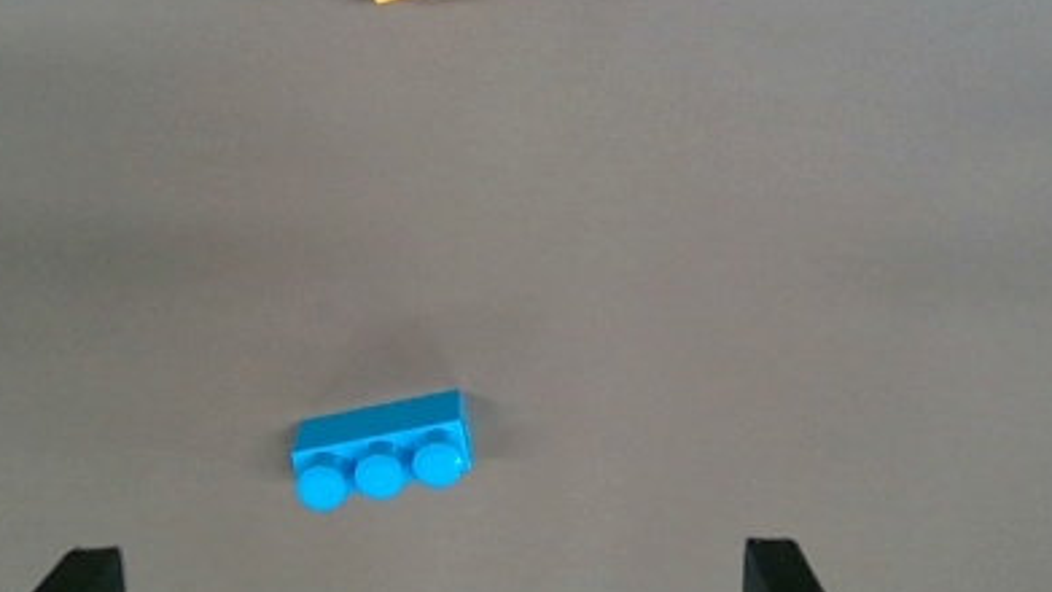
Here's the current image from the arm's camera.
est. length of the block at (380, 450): 3.8 in.
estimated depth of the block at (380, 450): 21.9 in.
